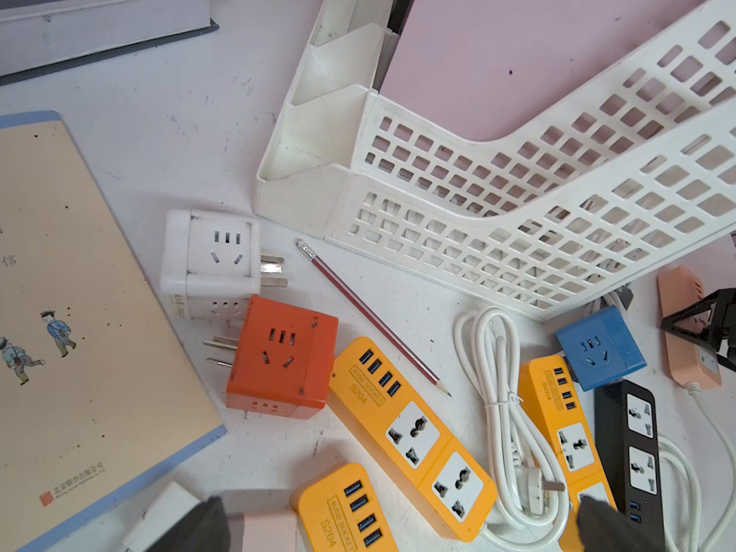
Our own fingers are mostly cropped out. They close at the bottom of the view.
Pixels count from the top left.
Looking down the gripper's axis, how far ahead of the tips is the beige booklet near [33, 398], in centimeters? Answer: 11.6 cm
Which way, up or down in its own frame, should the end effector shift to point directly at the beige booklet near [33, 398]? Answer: down
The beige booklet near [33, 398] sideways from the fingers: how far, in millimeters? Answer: 217 mm to the left
